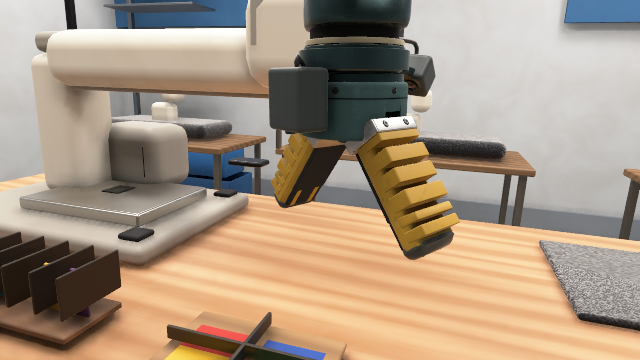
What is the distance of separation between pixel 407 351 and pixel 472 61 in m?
3.189

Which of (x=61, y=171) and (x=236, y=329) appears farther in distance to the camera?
(x=61, y=171)

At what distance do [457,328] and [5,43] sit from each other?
3.953 metres

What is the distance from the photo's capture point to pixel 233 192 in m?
1.125

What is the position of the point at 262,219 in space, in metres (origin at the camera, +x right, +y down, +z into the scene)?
(-0.149, 0.102, 1.067)

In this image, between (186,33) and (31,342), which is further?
(186,33)

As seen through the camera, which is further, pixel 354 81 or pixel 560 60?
pixel 560 60

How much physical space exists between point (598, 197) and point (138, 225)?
349.2 cm

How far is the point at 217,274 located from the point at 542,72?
323.1 centimetres

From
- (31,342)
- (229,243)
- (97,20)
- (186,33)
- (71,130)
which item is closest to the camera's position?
(31,342)

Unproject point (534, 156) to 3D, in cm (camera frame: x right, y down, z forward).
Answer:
(172.4, -18.9, 331.2)

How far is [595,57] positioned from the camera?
3047 mm

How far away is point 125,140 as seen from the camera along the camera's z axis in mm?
1088

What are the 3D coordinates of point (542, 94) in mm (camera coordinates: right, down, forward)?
(1729, -664, 3203)

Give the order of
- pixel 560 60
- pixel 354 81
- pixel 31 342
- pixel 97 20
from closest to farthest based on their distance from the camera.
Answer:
pixel 354 81 < pixel 31 342 < pixel 560 60 < pixel 97 20

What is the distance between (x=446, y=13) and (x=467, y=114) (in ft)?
2.700

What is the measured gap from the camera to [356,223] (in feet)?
3.477

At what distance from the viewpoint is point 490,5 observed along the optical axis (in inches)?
125.37

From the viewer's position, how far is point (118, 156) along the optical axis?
3.627 ft

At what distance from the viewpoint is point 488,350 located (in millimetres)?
565

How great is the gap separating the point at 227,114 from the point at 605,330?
381.4cm

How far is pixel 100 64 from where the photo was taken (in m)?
0.884

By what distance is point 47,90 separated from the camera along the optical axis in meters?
1.003
